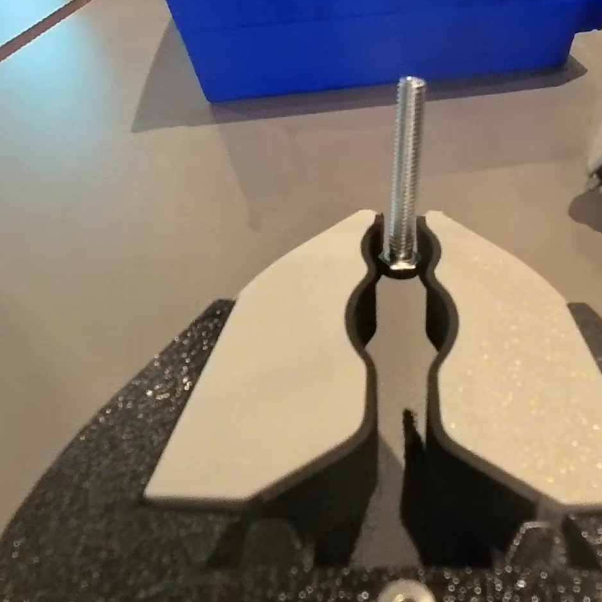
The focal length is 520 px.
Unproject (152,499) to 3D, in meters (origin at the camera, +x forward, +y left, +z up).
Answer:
(0.071, 0.017, -0.024)

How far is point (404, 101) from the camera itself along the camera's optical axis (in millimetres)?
99

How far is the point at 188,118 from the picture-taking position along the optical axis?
0.36 metres

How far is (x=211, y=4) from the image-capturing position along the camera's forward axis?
1.023ft

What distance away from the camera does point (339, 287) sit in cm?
10.0

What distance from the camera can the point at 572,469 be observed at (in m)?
0.06

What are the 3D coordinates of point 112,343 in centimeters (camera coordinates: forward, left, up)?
(23.5, 7.3, -1.5)

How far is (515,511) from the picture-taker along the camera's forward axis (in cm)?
6.5

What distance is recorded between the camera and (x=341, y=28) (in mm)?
323

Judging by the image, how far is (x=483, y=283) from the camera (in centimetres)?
9.5

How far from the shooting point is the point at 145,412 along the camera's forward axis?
0.08 meters
